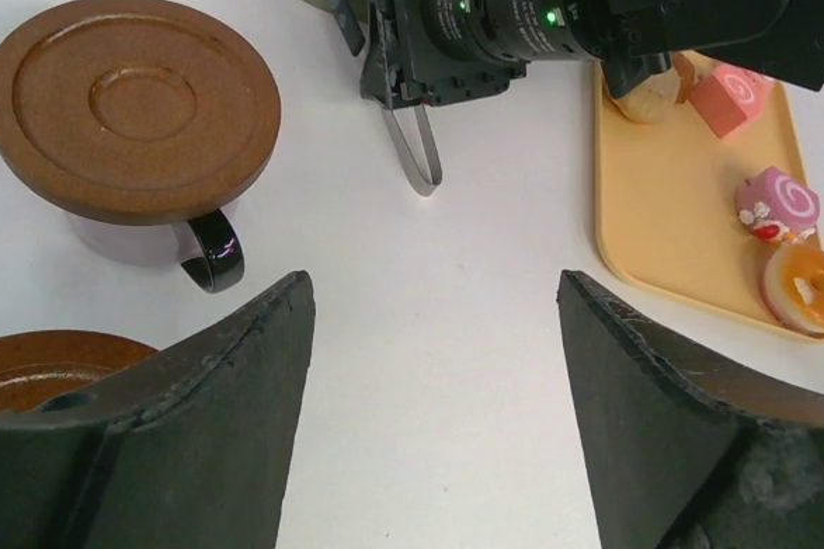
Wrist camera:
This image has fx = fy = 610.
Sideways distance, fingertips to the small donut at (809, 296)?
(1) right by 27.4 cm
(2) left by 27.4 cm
1
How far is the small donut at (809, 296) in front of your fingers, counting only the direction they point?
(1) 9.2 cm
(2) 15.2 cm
2
